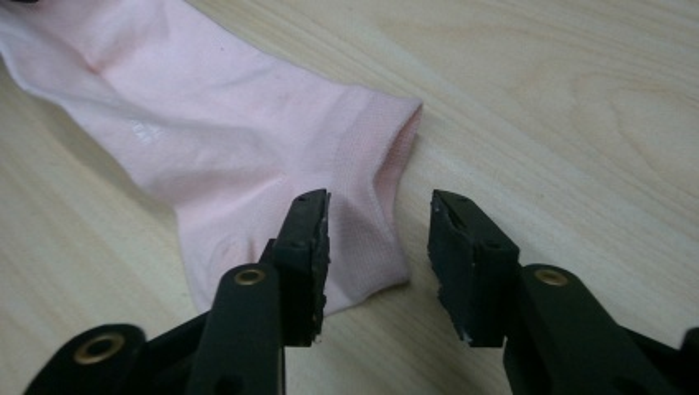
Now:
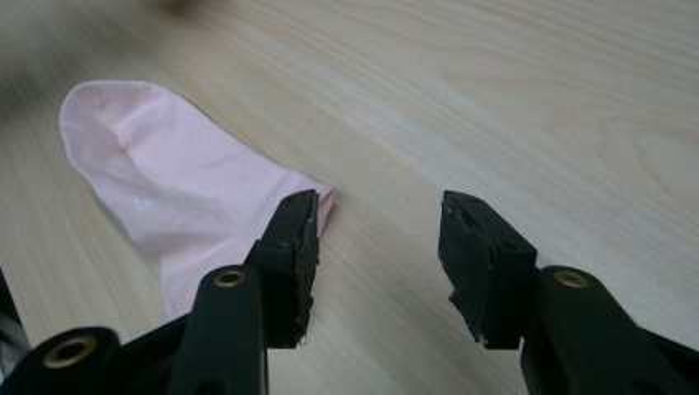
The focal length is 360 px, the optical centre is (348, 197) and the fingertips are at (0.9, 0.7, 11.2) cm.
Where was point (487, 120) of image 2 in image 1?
[435, 82]
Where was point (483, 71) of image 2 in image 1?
[429, 18]
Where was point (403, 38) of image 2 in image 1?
out of view
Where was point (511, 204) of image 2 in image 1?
[470, 190]
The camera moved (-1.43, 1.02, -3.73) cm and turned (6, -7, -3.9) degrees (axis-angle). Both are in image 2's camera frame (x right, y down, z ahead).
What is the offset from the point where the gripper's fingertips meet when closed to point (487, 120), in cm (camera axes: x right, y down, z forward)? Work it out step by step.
Match in image 1: (435, 82)
Lens distortion: small
With the camera's turn undone = (435, 82) rotated by (-6, 7, 3.9) degrees = (487, 126)
Parallax in y = 126 - 120 = 6 px, too small to triangulate
Depth ≈ 17.0 cm
Right of the camera = (x - centre x) * depth / focal length = (487 - 348) * 17.0 / 360 = 6.6 cm
Down from the camera = (y - centre y) * depth / focal length = (120 - 197) * 17.0 / 360 = -3.6 cm
From the fingertips = (right, down, depth) - fingertips = (6.6, -3.6, 17.0) - (0.9, 0.7, 11.2) = (5.7, -4.3, 5.8) cm
Would closing now pinch that exact spot? no
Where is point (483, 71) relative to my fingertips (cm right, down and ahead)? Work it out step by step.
Match in image 1: (429, 18)
Lens distortion: small
With the camera's turn undone = (429, 18) rotated by (-6, 7, 3.9) degrees = (483, 65)
Parallax in y = 65 - 71 = -6 px, too small to triangulate
Depth ≈ 18.2 cm
Right of the camera = (x - centre x) * depth / focal length = (483 - 348) * 18.2 / 360 = 6.8 cm
Down from the camera = (y - centre y) * depth / focal length = (71 - 197) * 18.2 / 360 = -6.4 cm
From the fingertips = (right, down, depth) - fingertips = (6.8, -6.4, 18.2) - (0.9, 0.7, 11.2) = (5.9, -7.1, 7.0) cm
Would closing now pinch that exact spot? no
